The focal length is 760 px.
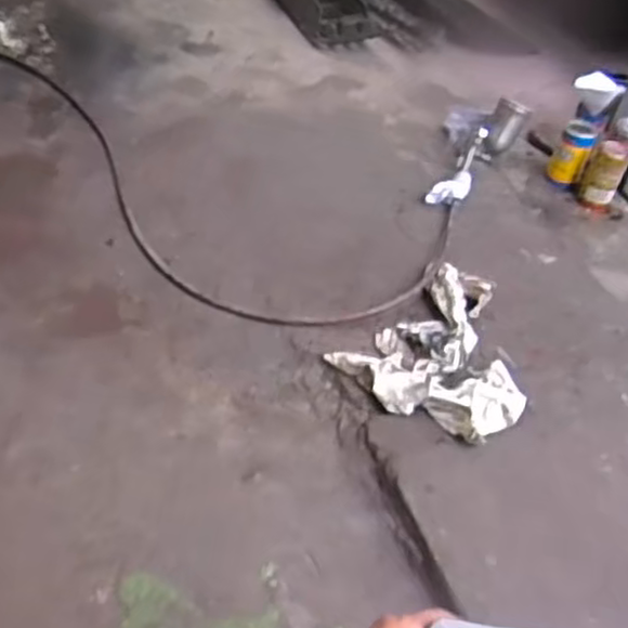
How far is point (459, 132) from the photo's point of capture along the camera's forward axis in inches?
66.94

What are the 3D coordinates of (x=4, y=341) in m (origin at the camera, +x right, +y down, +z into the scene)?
(-0.508, 0.045, 1.237)

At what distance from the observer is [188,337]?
1.299 meters

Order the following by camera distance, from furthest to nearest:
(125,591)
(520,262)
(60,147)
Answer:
(60,147) > (520,262) > (125,591)

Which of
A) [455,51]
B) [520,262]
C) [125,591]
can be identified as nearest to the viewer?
[125,591]

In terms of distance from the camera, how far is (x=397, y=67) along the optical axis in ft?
6.698

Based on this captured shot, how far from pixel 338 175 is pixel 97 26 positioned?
2.968 ft

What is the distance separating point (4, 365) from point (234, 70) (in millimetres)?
1055

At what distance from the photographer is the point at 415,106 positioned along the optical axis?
1.886m

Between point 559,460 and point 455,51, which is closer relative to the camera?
point 559,460

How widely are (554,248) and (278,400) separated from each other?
25.58 inches

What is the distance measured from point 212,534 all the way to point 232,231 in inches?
26.04

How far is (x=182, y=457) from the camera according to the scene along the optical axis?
3.589 feet

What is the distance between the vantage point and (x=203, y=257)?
1.441 m

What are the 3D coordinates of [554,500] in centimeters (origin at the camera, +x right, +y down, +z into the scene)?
(33.2, 25.8, 105.9)

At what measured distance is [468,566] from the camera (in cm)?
99.0

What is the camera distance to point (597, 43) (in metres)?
1.891

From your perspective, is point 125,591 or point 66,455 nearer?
point 125,591

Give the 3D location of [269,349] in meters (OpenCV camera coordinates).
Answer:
(-0.076, 0.059, 1.277)

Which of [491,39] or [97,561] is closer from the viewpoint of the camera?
[97,561]

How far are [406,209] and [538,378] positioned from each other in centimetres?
45.4

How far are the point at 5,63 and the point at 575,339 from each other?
1502 millimetres

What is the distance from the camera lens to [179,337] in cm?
129.7
